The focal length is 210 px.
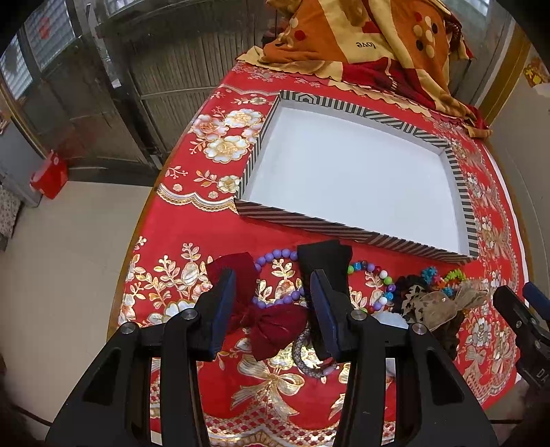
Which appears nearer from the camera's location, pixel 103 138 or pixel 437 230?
pixel 437 230

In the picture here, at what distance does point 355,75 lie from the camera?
1.236 feet

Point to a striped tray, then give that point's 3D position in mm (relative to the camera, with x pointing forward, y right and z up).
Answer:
(302, 216), at (204, 29, 8)

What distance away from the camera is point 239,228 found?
23.7cm

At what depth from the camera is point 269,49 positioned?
1.334ft

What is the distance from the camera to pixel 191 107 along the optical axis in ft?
2.813

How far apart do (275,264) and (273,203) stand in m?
0.072

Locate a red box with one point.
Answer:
[49, 175]

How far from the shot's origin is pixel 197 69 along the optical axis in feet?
2.179

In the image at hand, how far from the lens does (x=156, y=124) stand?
0.969 m

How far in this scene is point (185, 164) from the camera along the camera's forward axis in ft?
0.873

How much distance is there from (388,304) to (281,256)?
134mm

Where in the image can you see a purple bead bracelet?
[273, 255]

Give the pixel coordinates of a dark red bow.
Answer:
(275, 323)

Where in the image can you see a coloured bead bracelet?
(381, 282)

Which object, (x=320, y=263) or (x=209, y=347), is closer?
(x=209, y=347)

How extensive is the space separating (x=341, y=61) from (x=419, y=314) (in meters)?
0.550

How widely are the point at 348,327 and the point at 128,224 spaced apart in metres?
1.436

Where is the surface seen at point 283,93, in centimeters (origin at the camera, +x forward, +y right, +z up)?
(30.3, 1.8, 21.8)

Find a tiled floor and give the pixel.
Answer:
(69, 258)

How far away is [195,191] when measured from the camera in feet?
0.841

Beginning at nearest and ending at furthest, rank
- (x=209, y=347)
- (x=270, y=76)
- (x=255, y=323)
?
(x=209, y=347) < (x=255, y=323) < (x=270, y=76)

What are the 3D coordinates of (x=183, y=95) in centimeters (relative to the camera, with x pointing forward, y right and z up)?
(79.0, -41.3, 60.0)
